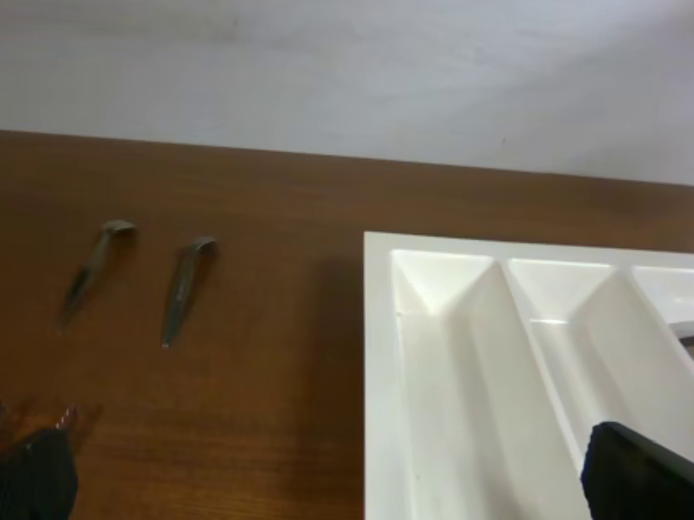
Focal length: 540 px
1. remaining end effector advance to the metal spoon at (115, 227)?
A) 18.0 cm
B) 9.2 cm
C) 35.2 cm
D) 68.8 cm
C) 35.2 cm
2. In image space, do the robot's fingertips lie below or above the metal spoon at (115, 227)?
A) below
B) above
A) below
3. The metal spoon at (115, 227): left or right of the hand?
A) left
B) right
A) left
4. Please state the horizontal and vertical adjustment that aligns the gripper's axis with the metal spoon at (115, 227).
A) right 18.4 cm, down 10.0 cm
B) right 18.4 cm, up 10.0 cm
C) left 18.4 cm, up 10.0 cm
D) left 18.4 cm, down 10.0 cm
D) left 18.4 cm, down 10.0 cm
